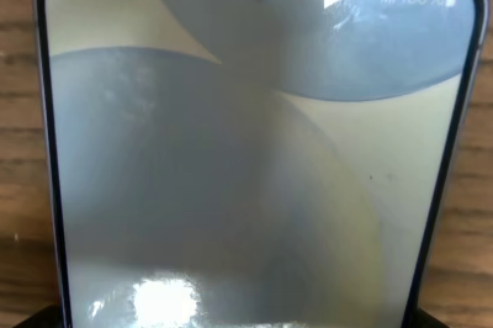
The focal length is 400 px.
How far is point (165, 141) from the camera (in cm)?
7.4
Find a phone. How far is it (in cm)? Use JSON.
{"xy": [255, 86], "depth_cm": 7.0}
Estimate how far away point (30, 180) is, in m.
0.085
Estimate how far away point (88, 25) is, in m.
0.068
